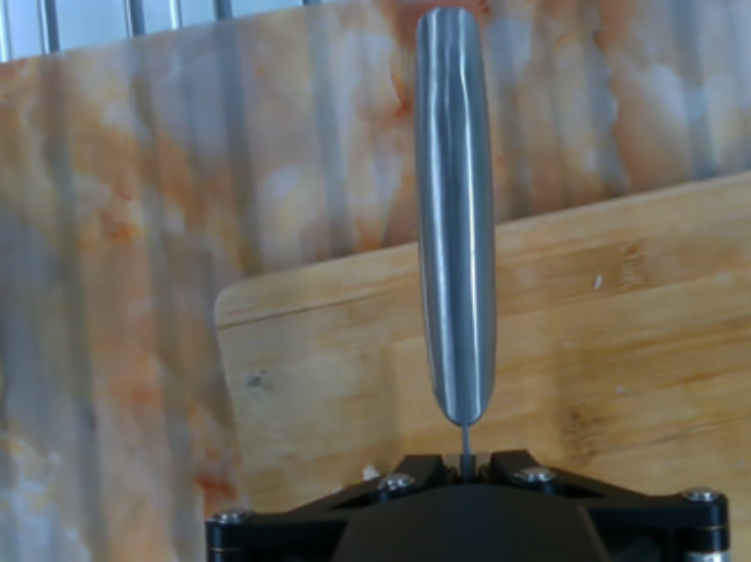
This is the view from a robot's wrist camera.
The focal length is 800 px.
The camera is 13.7 in above the counter.
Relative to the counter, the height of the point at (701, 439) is 0.6 in.
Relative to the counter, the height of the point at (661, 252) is 0.6 in.
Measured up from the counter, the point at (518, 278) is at 0.6 in.
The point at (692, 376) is 0.6 in above the counter.
